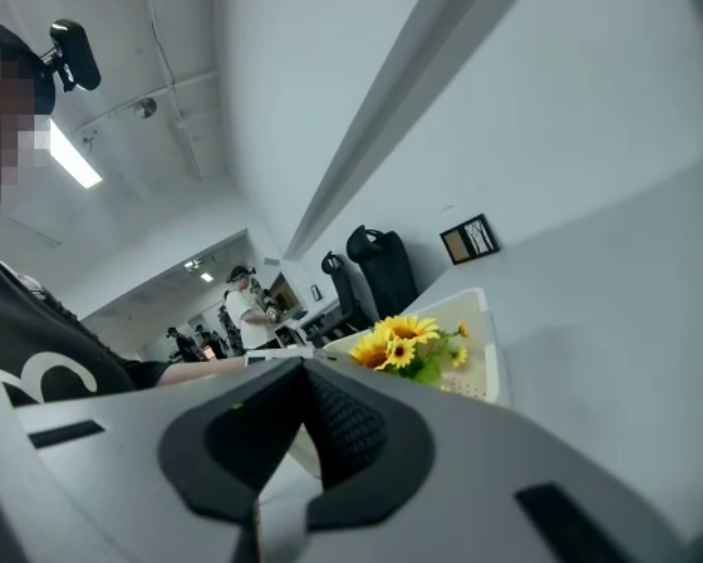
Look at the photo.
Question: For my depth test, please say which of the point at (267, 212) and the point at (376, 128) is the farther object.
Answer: the point at (267, 212)

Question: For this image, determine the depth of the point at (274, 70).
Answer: about 80.6 centimeters

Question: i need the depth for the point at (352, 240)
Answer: about 118.7 centimeters

